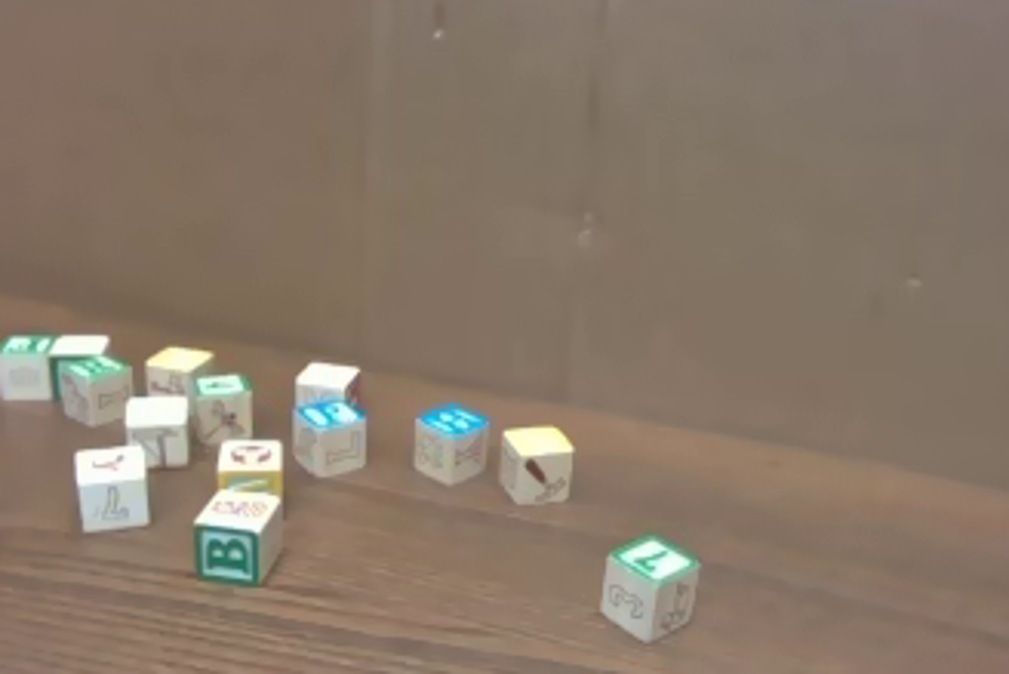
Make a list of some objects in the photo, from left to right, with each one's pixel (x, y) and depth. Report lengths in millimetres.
1. alphabet block: [96, 392], 570 mm
2. alphabet block: [112, 484], 465 mm
3. alphabet block: [158, 426], 523 mm
4. alphabet block: [173, 370], 583 mm
5. alphabet block: [223, 404], 554 mm
6. alphabet block: [238, 537], 434 mm
7. alphabet block: [244, 466], 482 mm
8. alphabet block: [315, 383], 583 mm
9. alphabet block: [330, 435], 531 mm
10. alphabet block: [450, 441], 529 mm
11. alphabet block: [536, 466], 517 mm
12. alphabet block: [650, 586], 416 mm

